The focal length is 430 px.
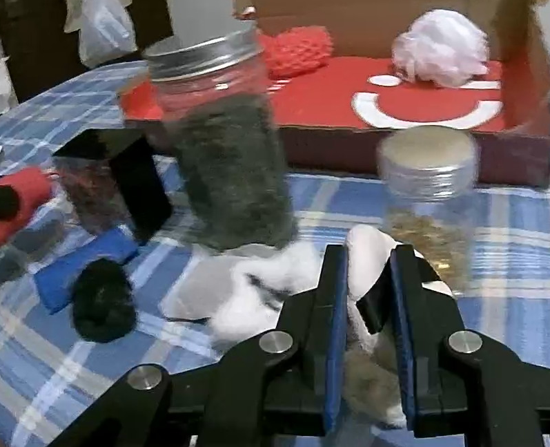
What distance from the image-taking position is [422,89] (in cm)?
38.7

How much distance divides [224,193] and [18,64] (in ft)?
4.331

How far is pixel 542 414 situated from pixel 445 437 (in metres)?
0.092

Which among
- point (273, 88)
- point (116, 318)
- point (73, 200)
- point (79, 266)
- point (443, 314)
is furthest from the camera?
point (273, 88)

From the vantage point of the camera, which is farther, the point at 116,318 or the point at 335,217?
the point at 335,217

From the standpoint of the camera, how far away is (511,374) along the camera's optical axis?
6.7 centimetres

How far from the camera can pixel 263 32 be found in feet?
1.748

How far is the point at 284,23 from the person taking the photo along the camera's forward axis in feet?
1.678

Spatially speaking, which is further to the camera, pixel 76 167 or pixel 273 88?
pixel 273 88

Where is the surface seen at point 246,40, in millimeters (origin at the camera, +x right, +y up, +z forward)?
(-15, 80, 178)

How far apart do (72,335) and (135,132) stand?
135 mm

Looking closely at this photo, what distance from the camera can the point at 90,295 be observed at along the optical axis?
0.212m

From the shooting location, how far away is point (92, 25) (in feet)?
4.071

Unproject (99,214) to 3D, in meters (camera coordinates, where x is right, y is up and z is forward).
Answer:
(-0.125, 0.002, 0.284)

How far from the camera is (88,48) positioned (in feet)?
4.253

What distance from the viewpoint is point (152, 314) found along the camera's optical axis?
229mm

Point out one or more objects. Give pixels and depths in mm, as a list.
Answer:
- small jar (428,186): 155 mm
- white plush (369,254): 123 mm

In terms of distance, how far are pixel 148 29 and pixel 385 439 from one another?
1784 millimetres
